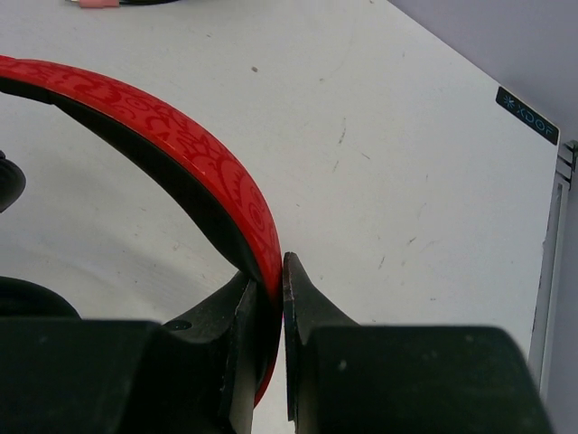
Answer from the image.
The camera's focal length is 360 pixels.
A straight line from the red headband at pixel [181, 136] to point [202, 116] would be 24 cm long.
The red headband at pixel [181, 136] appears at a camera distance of 10 cm.
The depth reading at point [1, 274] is 24 cm.
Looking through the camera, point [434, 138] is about 41 cm away.
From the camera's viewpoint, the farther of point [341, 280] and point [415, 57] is point [415, 57].
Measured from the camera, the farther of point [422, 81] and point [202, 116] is point [422, 81].
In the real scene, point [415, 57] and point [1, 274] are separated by 48 cm, point to point.
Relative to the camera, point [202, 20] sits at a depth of 36 cm.
